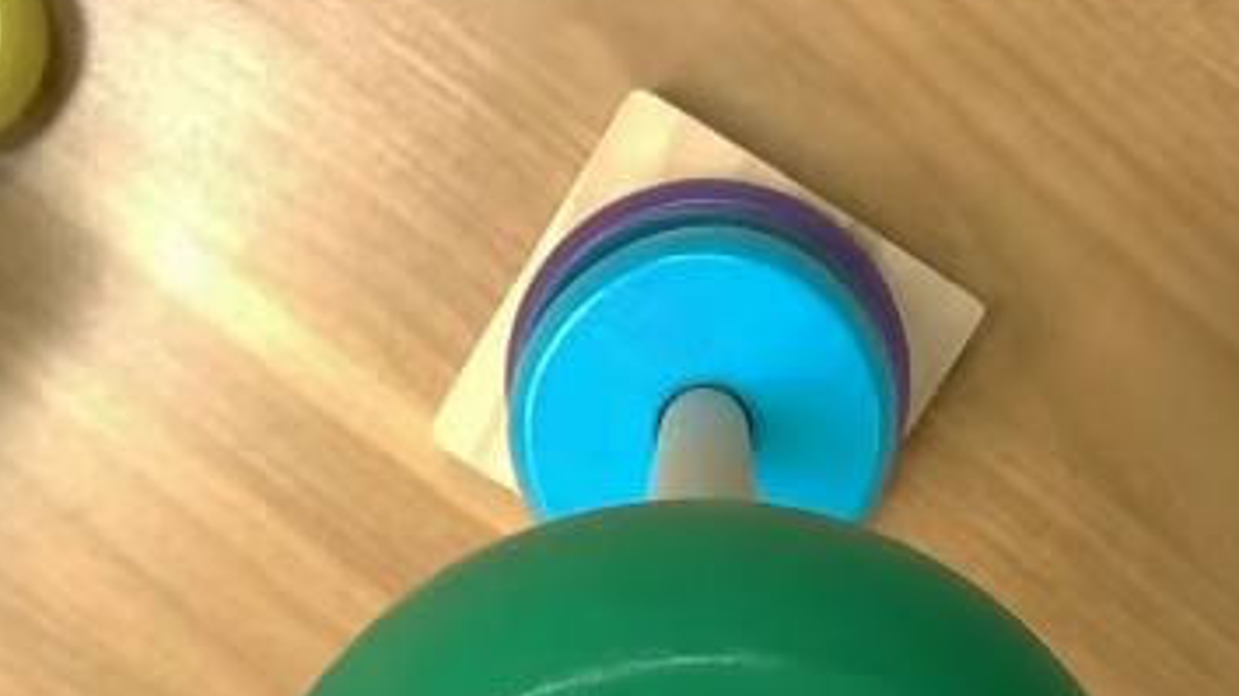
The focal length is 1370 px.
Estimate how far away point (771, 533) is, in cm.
8.9
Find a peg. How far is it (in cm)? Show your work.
Location: (701, 452)
Opposite edges: (657, 441), (752, 445)
Span in pixels = sqrt((752 - 657)^2 + (445 - 441)^2) = 95 px
Actual span ≈ 1.3 cm
Depth = focal length * actual span / span in pixels = 1370 * 1.3 / 95 = 18.7 cm
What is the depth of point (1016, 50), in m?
0.28
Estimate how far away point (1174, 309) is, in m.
0.29
